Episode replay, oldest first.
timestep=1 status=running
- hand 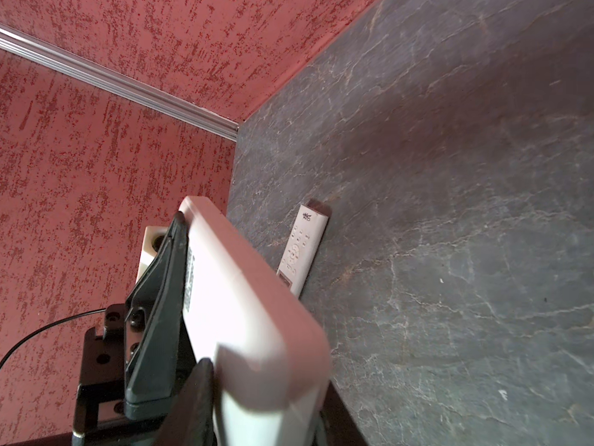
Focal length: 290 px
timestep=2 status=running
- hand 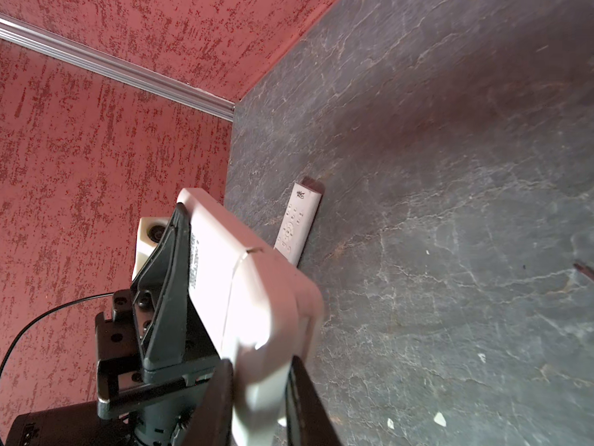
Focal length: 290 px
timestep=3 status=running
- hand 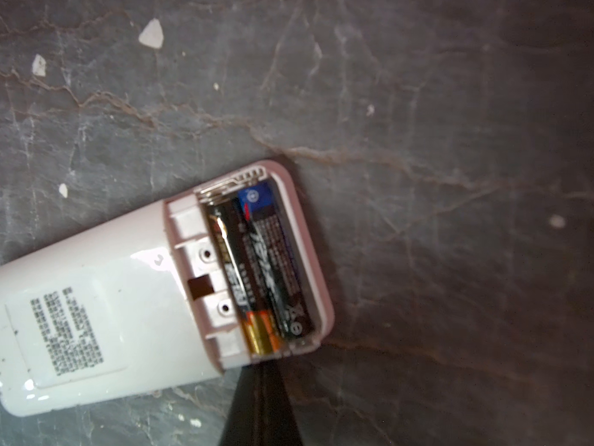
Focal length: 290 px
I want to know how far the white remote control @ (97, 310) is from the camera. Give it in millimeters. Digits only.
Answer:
84
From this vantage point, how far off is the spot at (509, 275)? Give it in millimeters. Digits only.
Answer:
87
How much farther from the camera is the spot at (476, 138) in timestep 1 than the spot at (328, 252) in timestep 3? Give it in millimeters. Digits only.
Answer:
181
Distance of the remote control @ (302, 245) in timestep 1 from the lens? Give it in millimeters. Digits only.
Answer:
409
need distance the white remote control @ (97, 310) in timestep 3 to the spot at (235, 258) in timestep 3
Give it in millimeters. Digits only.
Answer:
48
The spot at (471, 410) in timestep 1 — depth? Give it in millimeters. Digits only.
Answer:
241
